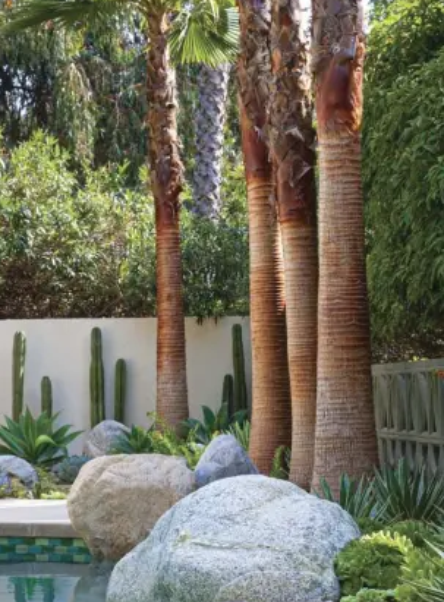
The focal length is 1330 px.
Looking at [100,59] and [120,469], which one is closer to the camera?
[120,469]

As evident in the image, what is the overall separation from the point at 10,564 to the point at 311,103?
453 cm

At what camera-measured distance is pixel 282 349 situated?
1219 cm

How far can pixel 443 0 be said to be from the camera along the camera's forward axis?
10722mm

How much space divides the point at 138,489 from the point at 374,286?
8.42 ft

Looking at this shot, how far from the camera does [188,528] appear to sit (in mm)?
7508

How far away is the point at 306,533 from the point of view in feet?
23.8

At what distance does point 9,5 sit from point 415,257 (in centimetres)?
1229

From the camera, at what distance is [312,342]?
1038cm

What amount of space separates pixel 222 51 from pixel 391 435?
6315mm

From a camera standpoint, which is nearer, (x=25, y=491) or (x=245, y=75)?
(x=245, y=75)

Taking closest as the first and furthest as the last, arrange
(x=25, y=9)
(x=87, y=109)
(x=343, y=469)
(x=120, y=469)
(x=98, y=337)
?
(x=343, y=469), (x=120, y=469), (x=25, y=9), (x=98, y=337), (x=87, y=109)

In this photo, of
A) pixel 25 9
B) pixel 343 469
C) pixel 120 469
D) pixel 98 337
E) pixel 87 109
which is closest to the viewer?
pixel 343 469

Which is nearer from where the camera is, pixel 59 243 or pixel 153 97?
pixel 153 97

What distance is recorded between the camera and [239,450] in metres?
10.7

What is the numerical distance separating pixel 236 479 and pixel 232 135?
18.4 m

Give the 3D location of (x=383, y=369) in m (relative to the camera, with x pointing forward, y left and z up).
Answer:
(12.01, -1.45, -0.62)

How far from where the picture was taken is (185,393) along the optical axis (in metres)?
15.7

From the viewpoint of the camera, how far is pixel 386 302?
1088 centimetres

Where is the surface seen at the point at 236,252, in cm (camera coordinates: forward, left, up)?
(1814, -20, 66)

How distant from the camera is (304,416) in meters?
10.1

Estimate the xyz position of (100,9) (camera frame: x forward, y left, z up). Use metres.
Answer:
(14.18, 1.29, 3.10)

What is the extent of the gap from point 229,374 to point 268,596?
10.4 meters
